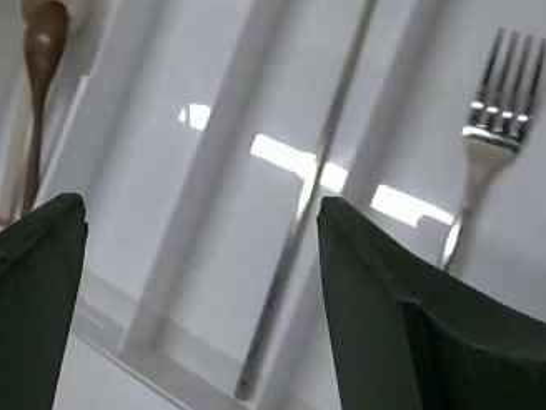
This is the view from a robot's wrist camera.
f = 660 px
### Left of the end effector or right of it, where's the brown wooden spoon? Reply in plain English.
It's left for the brown wooden spoon.

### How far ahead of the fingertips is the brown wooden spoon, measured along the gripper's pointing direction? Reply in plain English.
9.0 inches.

